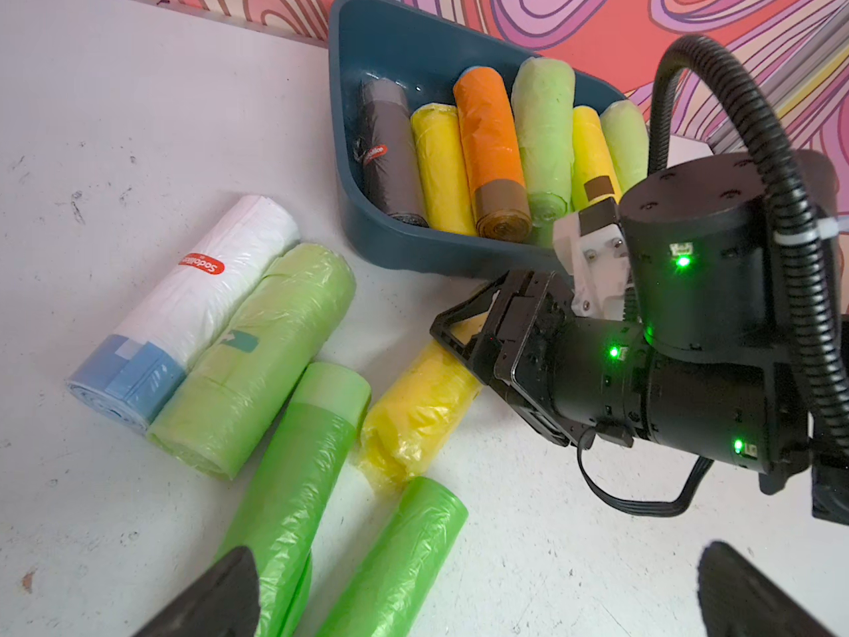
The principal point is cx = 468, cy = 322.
Please report the offset of the bright green rolls from the fingertips as a signed x, y, z triple in millimetres along the camera axes x right, y down, z forward. Answer: [-49, 80, 133]
